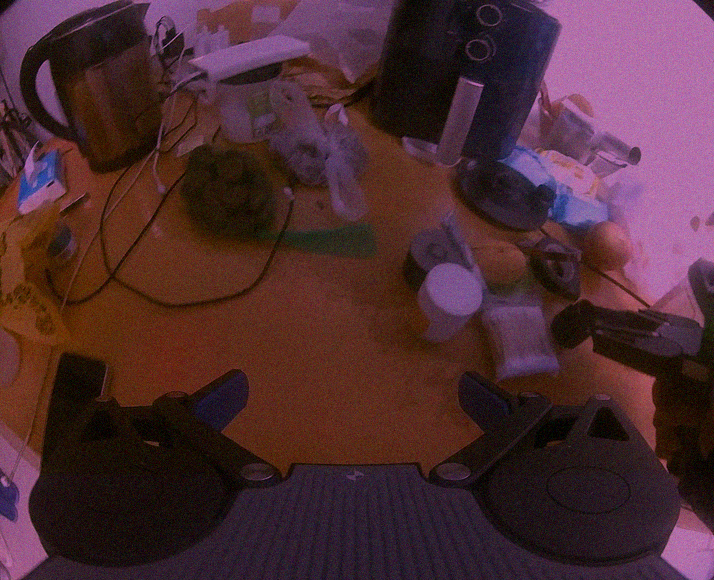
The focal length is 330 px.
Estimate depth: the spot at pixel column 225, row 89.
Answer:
34.5 centimetres
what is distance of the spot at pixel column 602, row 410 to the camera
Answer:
6.9 centimetres
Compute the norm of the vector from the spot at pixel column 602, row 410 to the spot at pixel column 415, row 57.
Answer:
43.6 centimetres
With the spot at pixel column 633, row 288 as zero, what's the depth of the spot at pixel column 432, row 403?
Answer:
-8.9 centimetres
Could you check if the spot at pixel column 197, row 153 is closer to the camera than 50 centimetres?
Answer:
Yep
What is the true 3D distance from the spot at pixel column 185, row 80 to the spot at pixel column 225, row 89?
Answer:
6.2 centimetres
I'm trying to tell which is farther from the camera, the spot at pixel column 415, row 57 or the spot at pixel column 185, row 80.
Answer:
The spot at pixel column 415, row 57
